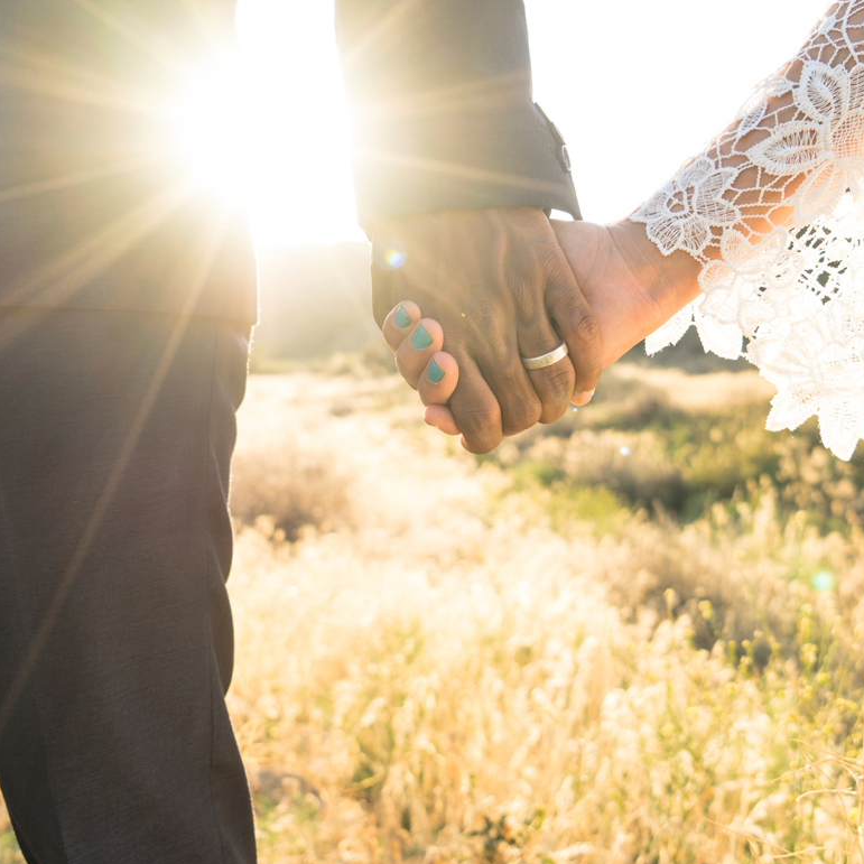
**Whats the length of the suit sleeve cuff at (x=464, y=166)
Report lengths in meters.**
Measured end to end, the suit sleeve cuff at (x=464, y=166) is approximately 0.130 metres.

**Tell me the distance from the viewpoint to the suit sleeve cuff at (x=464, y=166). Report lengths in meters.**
The image puts the suit sleeve cuff at (x=464, y=166) at a depth of 0.702 metres.

